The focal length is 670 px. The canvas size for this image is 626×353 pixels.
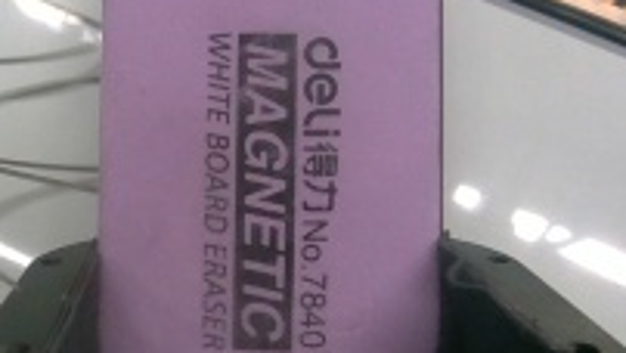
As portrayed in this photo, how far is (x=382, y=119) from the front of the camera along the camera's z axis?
0.09 m

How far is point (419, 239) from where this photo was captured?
0.10 metres

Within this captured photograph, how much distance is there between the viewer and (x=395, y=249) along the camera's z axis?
0.10m

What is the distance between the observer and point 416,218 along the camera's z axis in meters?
0.10

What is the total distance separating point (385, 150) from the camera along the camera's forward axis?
9.4cm

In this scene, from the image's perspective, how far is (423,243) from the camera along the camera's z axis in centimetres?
9.5
